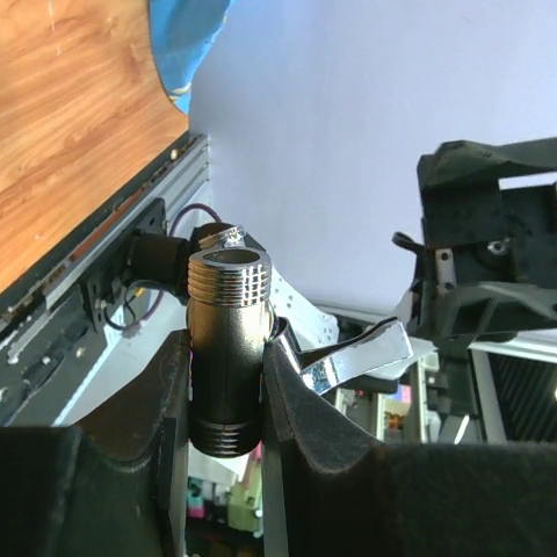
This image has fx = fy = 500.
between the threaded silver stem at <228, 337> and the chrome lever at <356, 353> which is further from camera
The chrome lever
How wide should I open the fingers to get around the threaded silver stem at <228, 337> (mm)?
17 millimetres
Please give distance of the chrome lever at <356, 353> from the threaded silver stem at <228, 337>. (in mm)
481 millimetres
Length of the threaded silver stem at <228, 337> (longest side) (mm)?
53 millimetres
